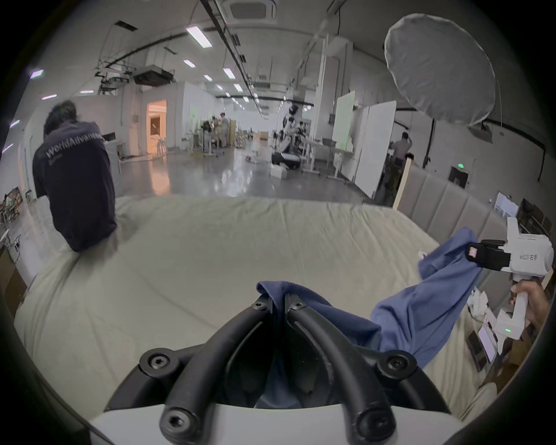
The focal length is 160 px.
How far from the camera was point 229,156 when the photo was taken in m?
4.68

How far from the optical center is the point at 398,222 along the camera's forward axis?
0.82m

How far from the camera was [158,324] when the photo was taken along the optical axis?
0.810 feet

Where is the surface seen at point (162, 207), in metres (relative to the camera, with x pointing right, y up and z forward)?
(-0.566, 0.076, 0.677)

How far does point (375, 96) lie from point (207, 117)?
22.678 ft

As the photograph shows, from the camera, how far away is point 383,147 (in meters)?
2.19

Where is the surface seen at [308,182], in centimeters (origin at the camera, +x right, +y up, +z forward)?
(60.2, 80.3, 314.1)

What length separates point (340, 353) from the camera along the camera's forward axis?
1.92 inches

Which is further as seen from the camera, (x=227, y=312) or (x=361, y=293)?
(x=361, y=293)

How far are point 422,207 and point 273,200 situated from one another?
0.93 meters

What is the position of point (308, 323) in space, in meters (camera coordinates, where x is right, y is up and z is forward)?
(0.015, -0.050, 0.071)

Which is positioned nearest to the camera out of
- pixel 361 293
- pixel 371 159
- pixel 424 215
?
pixel 361 293

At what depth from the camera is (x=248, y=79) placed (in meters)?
5.02

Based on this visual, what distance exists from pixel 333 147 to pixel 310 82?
424.4cm

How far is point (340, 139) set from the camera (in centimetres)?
349.8

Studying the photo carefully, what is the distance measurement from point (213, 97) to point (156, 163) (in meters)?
3.94

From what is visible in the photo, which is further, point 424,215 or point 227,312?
point 424,215

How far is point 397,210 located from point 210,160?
14.759 feet

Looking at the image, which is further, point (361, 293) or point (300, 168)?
point (300, 168)

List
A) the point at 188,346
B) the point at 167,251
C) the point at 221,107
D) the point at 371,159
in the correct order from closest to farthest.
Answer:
the point at 188,346
the point at 167,251
the point at 371,159
the point at 221,107

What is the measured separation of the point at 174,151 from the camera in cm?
528.6

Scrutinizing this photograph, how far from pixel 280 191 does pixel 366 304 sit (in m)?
2.27

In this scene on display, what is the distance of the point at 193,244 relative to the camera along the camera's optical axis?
49.3 cm
